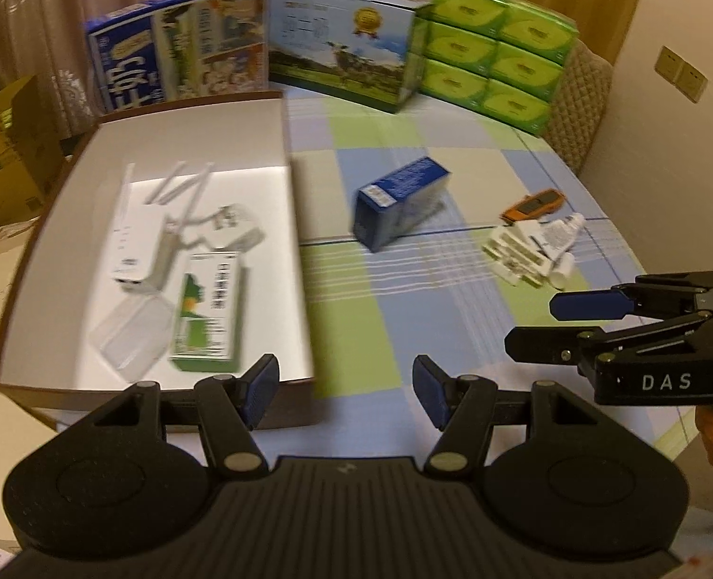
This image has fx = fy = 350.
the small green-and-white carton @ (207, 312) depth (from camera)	29.0cm
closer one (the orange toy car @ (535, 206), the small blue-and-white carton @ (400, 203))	The small blue-and-white carton
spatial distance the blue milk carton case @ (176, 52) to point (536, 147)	64.0cm
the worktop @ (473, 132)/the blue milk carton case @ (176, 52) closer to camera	The blue milk carton case
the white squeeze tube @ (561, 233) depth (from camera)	41.3cm
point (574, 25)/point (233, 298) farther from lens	Point (574, 25)
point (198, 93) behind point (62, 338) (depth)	19.5cm
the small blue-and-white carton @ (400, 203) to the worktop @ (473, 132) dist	33.6cm
